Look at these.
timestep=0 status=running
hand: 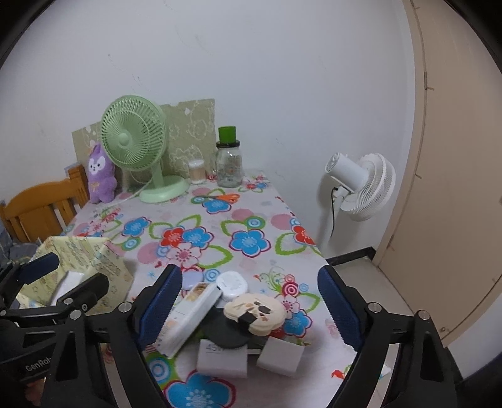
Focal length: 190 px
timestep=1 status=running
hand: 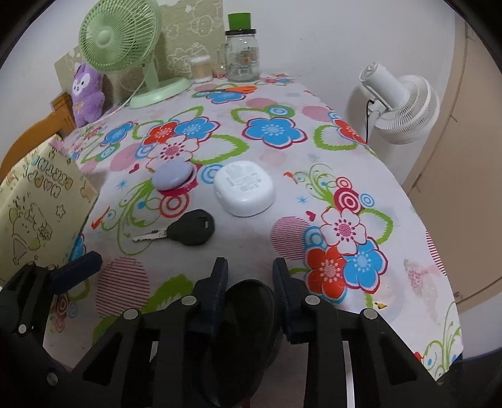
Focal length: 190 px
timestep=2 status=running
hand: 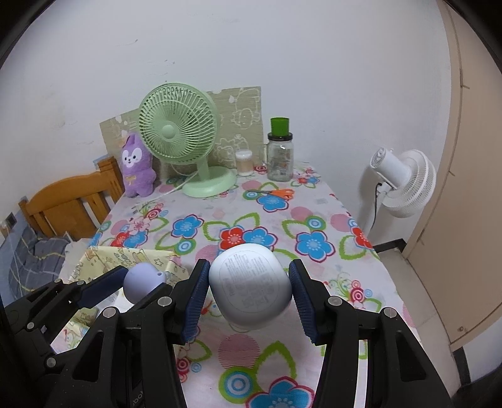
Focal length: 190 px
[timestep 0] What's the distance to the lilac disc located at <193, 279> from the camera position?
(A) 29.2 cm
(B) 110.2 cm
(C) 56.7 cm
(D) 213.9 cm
A
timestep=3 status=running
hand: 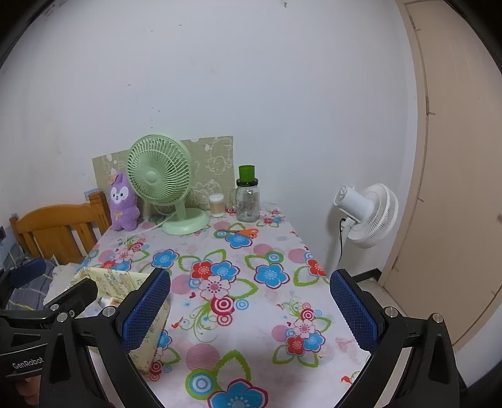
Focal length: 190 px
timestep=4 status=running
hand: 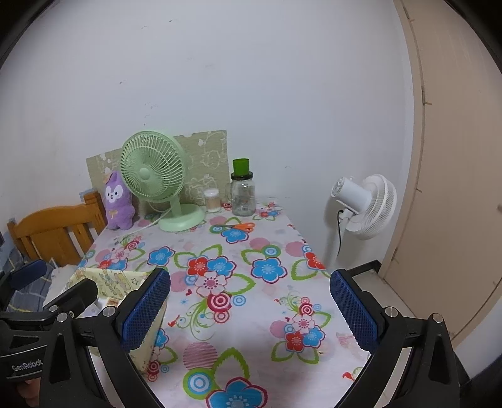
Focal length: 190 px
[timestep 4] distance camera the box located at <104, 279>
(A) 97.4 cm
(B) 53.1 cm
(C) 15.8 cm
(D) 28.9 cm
D
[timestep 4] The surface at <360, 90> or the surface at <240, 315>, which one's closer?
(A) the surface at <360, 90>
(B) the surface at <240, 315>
B
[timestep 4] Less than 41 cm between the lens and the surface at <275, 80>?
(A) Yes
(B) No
B
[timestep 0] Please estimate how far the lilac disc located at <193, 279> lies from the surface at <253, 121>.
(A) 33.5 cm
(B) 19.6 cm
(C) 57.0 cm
C
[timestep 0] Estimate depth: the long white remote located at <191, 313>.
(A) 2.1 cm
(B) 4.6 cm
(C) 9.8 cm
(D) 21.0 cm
D
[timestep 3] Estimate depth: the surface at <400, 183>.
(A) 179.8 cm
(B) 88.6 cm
B
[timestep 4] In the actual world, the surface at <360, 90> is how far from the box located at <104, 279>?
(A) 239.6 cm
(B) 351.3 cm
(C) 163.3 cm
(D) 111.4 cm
D
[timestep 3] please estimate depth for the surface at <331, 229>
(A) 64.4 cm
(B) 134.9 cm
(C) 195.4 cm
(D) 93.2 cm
D
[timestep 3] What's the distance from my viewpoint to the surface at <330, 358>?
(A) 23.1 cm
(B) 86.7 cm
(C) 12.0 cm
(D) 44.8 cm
A
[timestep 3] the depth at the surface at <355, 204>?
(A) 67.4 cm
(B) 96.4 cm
A
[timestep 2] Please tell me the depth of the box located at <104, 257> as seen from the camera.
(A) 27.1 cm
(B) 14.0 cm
A
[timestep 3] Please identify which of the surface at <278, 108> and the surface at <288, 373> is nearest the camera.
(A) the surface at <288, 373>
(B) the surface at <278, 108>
A
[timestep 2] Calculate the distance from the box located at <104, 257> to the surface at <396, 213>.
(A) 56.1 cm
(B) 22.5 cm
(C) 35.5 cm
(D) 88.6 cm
D
